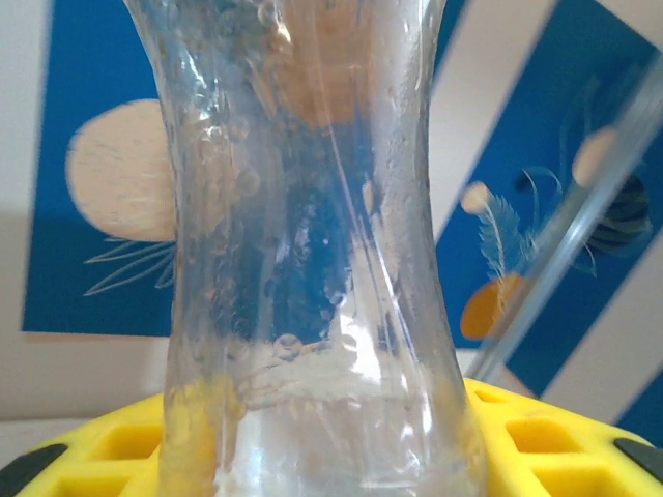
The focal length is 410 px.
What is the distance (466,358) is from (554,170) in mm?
413

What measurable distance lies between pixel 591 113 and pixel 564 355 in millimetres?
425

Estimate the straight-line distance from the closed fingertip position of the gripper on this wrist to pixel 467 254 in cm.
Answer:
65.6

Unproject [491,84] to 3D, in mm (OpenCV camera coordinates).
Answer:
(221, -227, 561)

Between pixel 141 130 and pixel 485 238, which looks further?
pixel 485 238

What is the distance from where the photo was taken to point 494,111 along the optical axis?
1.916 feet

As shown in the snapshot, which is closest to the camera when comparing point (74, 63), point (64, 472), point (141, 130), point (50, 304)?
point (64, 472)

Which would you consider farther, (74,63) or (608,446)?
(74,63)

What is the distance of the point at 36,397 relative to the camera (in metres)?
0.533

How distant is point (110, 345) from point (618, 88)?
2.831 ft

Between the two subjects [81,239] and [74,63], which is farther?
[81,239]

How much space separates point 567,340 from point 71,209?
0.803m

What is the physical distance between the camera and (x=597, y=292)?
708mm

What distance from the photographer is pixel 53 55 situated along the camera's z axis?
377mm

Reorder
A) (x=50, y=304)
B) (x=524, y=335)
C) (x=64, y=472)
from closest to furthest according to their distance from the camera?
1. (x=64, y=472)
2. (x=50, y=304)
3. (x=524, y=335)

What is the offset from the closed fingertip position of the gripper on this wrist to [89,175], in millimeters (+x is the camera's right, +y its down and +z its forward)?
(-263, -113, 342)

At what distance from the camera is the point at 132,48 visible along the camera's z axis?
395 mm

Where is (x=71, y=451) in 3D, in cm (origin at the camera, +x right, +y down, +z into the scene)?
(-4.0, 3.2, 6.2)

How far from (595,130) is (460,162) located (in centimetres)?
27.2

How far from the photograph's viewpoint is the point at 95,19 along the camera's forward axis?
37.5 centimetres

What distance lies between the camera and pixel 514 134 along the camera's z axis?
618 millimetres

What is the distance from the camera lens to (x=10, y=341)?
48.6cm

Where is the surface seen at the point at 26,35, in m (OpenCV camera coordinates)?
(-0.276, -0.191, 0.364)

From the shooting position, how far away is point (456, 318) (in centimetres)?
77.9

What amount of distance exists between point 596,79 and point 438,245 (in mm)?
353

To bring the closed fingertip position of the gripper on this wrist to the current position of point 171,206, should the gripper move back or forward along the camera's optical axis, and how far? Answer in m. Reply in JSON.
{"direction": "forward", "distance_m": 0.390}

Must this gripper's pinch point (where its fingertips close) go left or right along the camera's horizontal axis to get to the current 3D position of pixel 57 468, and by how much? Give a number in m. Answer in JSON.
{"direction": "left", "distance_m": 0.041}
